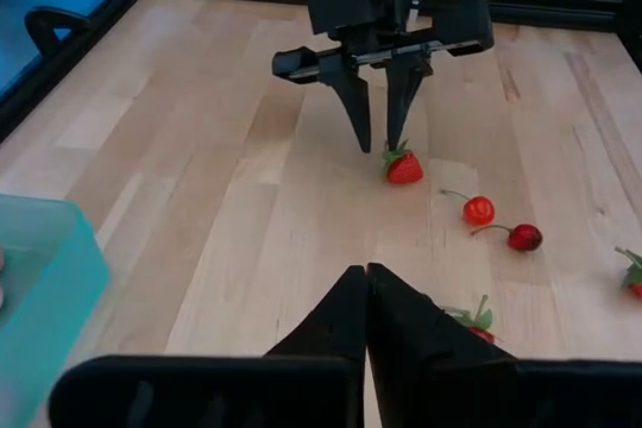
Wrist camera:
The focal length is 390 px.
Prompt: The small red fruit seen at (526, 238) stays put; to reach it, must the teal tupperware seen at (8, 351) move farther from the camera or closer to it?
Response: Farther.

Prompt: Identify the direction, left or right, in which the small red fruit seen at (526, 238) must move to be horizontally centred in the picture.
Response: Left.

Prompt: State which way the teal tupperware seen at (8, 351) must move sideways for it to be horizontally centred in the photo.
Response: Right.

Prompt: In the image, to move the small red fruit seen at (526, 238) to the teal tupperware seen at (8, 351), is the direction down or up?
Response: Down.

